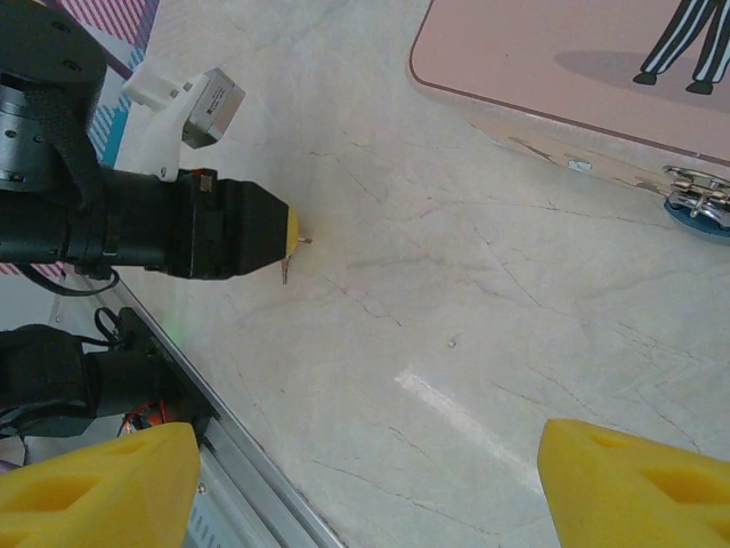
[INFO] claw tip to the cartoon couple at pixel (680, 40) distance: 5.7 inches
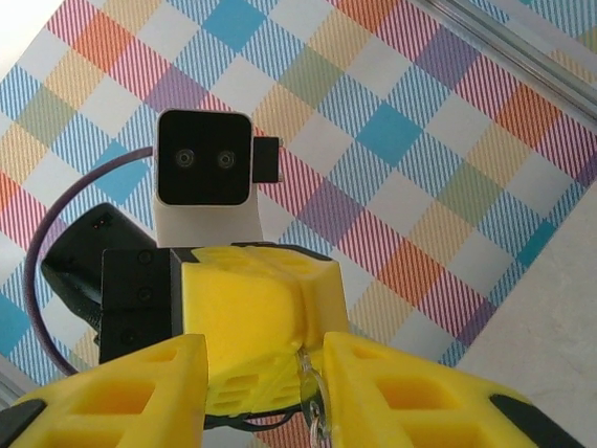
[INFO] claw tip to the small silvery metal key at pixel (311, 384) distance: 0.6 inches
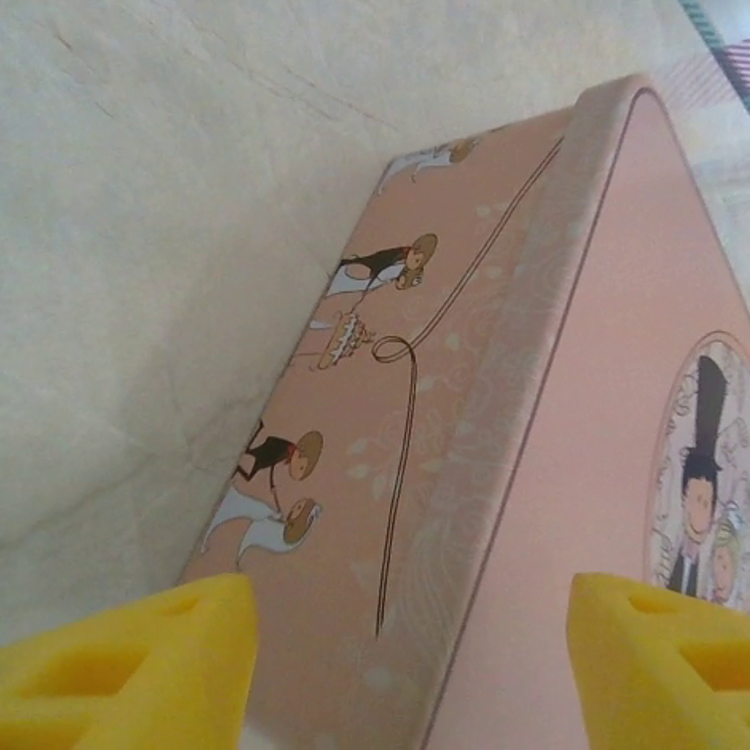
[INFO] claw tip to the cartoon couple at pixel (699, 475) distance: 5.0 inches
